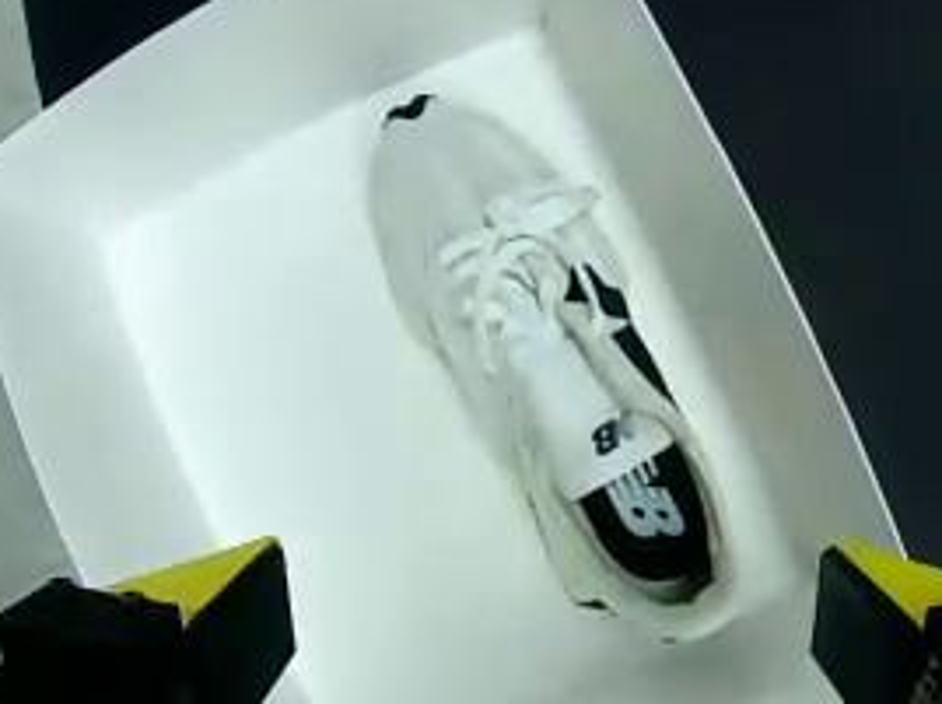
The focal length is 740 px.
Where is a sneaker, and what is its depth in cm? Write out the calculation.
Position in the image: (544, 383)
Endpoints: (468, 402), (637, 333)
Apparent size = sqrt((637 - 468)^2 + (402 - 333)^2) = 183 px
Real size ≈ 8.3 cm
Distance from the camera = focal length * real size / apparent size = 740 * 8.3 / 183 = 33.6 cm
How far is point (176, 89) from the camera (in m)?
0.297
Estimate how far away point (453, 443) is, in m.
0.389
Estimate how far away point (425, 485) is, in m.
0.384
